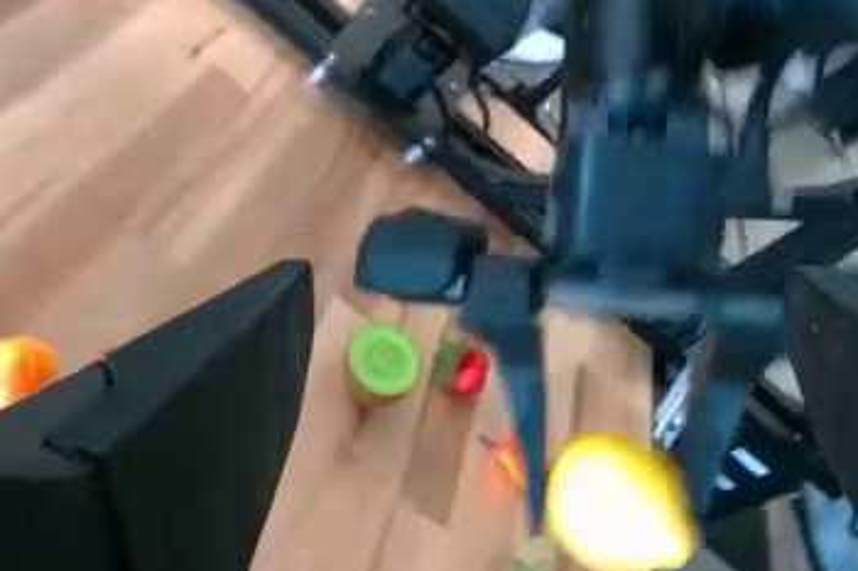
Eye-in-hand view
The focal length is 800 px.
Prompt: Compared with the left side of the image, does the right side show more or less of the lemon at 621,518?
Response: More.

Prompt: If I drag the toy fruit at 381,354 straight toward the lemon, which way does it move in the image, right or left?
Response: Right.

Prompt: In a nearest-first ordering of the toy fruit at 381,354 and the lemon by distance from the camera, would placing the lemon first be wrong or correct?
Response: Correct.

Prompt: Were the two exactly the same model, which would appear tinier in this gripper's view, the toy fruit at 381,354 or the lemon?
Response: The toy fruit.

